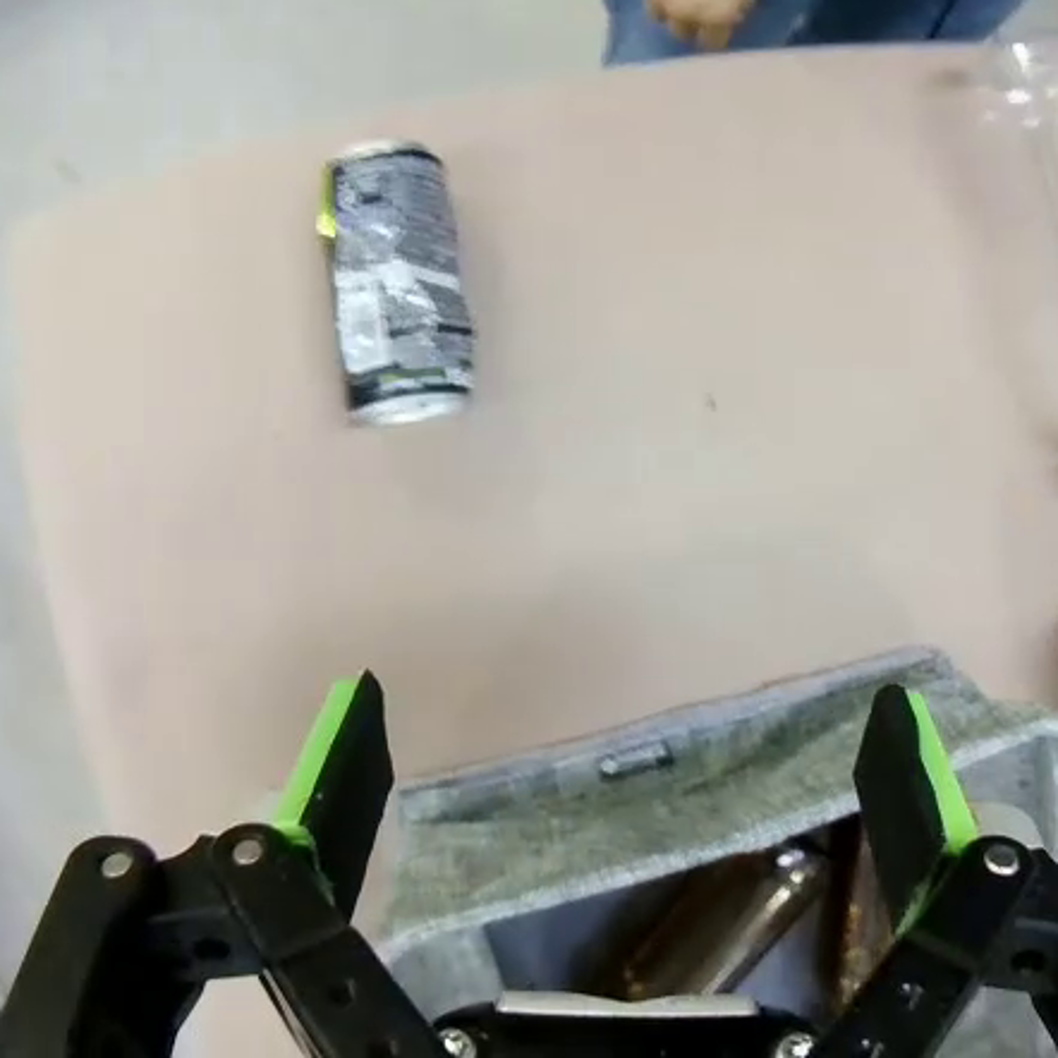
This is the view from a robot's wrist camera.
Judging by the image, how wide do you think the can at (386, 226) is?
52 millimeters

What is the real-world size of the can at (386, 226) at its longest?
117 millimeters

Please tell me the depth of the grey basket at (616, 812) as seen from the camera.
327 millimeters

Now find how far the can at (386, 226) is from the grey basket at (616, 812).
250 millimeters

